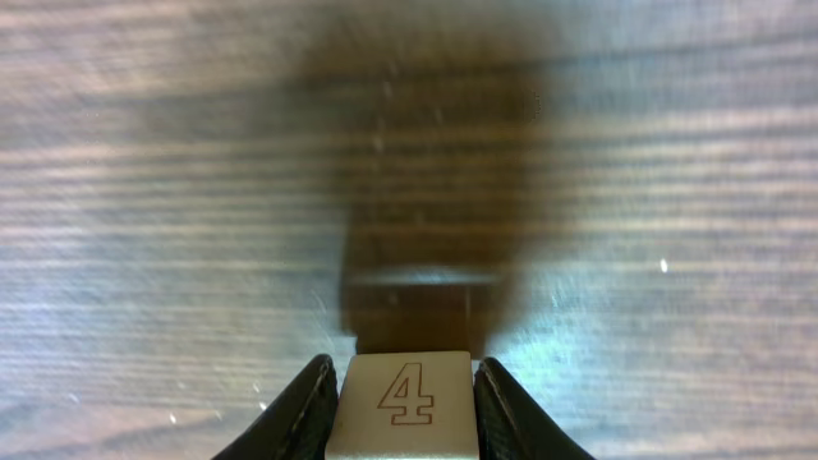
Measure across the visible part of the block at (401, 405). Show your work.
Actual size ≈ 2.8 cm
Opposite edges: (338, 406), (472, 404)
Size in pixels = √((472 - 338)² + (406 - 404)²) = 134 px
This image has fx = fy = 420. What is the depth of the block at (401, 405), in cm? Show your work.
Depth = focal length × actual size / size in pixels = 420 × 2.8 / 134 = 8.8 cm
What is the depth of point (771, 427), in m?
0.102
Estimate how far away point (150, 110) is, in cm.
8.9
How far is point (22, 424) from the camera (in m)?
0.139
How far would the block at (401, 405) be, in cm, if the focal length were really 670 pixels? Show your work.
Depth = focal length × actual size / size in pixels = 670 × 2.8 / 134 = 14.0 cm
